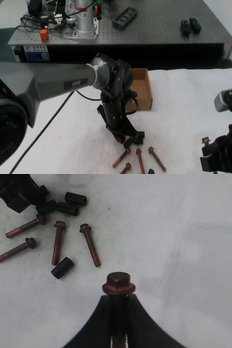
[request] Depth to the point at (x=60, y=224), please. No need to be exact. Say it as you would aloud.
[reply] Twenty-nine centimetres.
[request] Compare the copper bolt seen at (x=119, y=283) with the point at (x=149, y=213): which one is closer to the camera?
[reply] The copper bolt seen at (x=119, y=283).
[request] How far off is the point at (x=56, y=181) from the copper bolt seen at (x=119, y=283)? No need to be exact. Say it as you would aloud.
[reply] Twenty-nine centimetres.
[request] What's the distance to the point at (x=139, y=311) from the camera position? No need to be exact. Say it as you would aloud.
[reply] Nine centimetres.
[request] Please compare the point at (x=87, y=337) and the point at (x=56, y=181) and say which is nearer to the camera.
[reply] The point at (x=87, y=337).
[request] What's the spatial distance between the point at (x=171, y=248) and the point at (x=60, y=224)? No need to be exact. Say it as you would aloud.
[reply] Eighteen centimetres.
